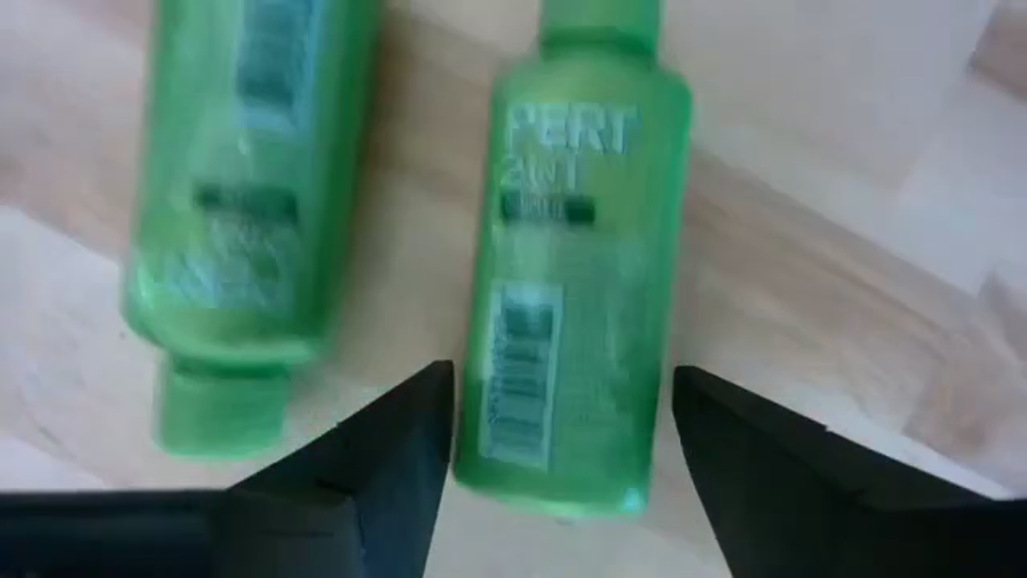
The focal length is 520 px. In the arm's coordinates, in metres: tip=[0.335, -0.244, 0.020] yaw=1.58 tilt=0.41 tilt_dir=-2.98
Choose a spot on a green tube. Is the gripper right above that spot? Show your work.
Green tube: pixel (589, 105)
Going straight down, the gripper lands at: (566, 384)
Offset right in the picture ≈ 0.004 m
Offset up in the picture ≈ 0.050 m
Picture right, in the arm's axes = (cos(yaw), sin(yaw)) = (cos(1.58), sin(1.58)) = (-0.009, 1.000)
Picture up, in the arm's axes = (-sin(yaw), cos(yaw)) = (-1.000, -0.009)
Move = offset right × picture right + offset up × picture up = 0.004 × (-0.009, 1.000) + 0.050 × (-1.000, -0.009) = (-0.050, 0.004) m
Goal = tip + move = (0.335, -0.244) + (-0.050, 0.004) = (0.285, -0.240) m
Distance to move = √((-0.050)² + 0.004²) = 0.050 m
Lined up (within 0.02 m)? 0.050 ≥ 0.02, so no
